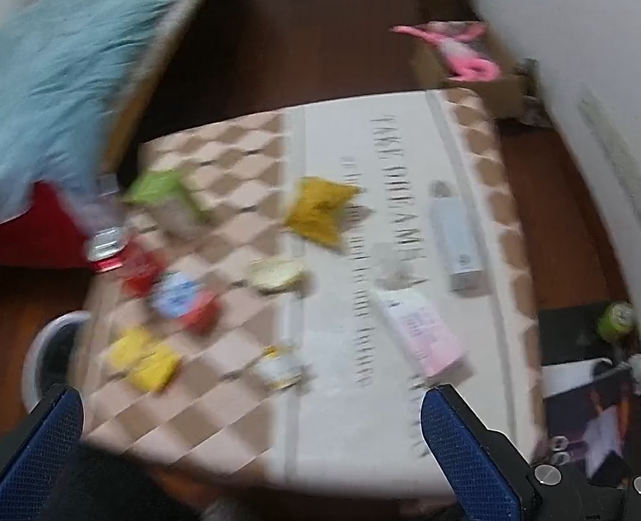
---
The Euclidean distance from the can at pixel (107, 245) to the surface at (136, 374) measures 166 mm.
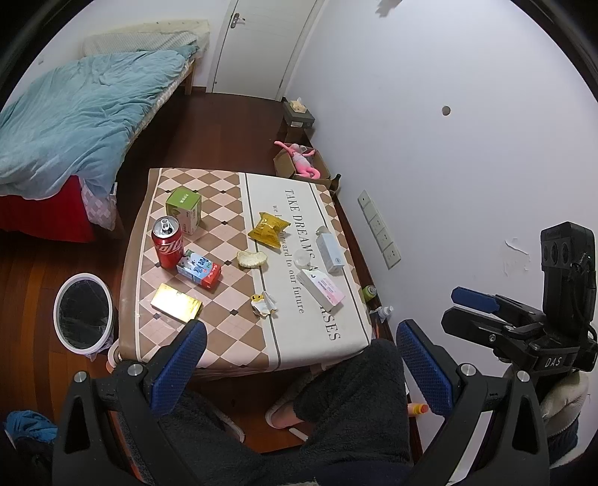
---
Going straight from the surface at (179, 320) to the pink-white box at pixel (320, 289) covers 314 mm.
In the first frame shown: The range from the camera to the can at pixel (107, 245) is 435 mm.
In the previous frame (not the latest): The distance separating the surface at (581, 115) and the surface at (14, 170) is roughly 1360 mm.
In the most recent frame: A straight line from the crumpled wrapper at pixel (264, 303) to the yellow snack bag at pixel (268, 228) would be 180 mm long.
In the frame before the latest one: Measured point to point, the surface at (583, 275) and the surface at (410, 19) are 1347 mm apart.
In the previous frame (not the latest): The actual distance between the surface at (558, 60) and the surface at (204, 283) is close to 1026 mm.
